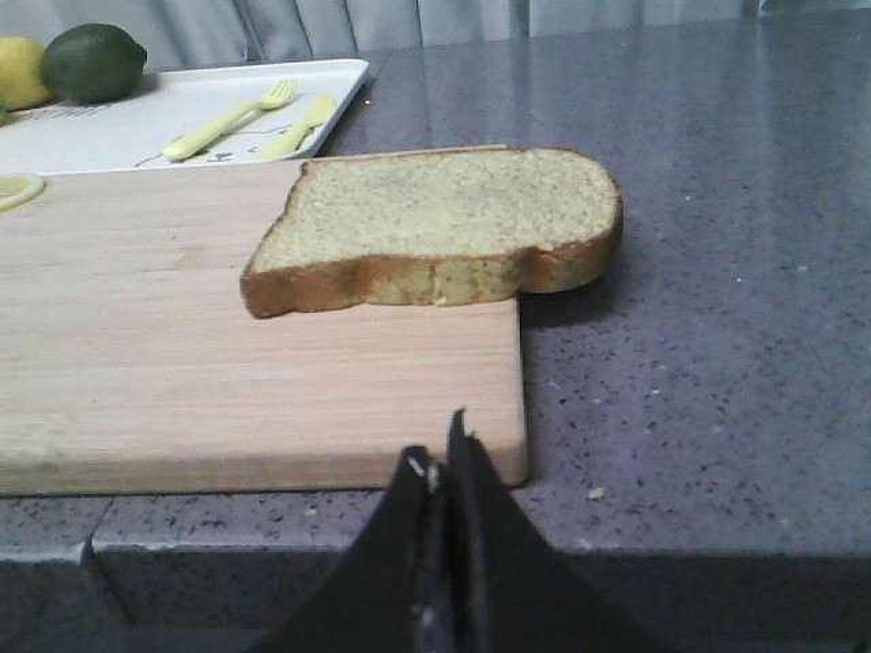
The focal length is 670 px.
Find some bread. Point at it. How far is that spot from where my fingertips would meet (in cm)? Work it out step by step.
Where the fingertips would meet: at (448, 494), depth ≈ 11.7 cm
Bread: at (449, 225), depth ≈ 26.6 cm
Forward = object depth - fingertip depth = 26.6 - 11.7 = 14.9 cm
Right of the fingertips ≈ 0.4 cm
Down from the fingertips ≈ -6.6 cm
Total distance = √(forward² + right² + down²) = √(14.9² + 0.4² + (-6.6)²) = 16.3 cm
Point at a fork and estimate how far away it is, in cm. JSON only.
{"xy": [183, 148], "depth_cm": 45.5}
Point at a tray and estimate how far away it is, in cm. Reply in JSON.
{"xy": [64, 136], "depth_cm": 53.2}
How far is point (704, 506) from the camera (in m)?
0.177
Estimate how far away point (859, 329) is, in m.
0.234
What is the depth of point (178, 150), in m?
0.453
